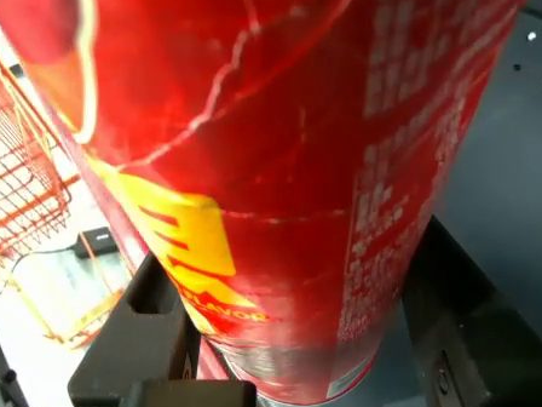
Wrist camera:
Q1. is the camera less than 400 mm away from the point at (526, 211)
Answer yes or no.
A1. yes

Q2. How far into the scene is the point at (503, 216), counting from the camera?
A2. 260 mm

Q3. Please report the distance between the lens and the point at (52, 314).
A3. 1316 mm

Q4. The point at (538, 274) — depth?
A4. 232 mm

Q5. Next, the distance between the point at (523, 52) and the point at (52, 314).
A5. 1459 mm

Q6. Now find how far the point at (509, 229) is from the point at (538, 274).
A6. 33 mm

